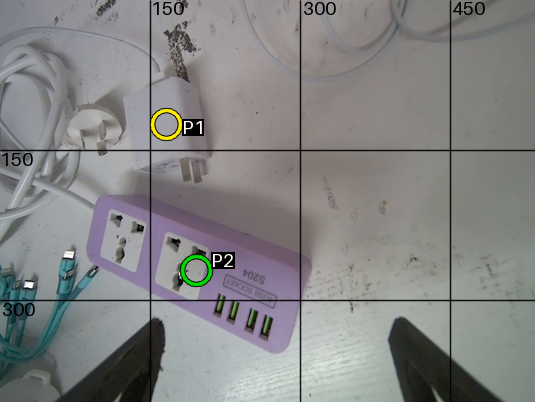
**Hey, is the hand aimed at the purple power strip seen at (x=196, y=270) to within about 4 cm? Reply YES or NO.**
NO

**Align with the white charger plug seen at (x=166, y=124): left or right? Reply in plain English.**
To line up with the white charger plug seen at (x=166, y=124), the gripper must shift left.

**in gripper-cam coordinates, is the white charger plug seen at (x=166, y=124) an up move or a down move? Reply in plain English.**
As shown by the wrist cam, the gripper reaches the white charger plug seen at (x=166, y=124) in aim by moving up.

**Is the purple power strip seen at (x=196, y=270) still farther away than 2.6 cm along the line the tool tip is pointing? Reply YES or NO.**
YES

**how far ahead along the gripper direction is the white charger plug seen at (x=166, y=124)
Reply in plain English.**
The fingertips would draw level with the white charger plug seen at (x=166, y=124) after a forward move of 9.8 cm.

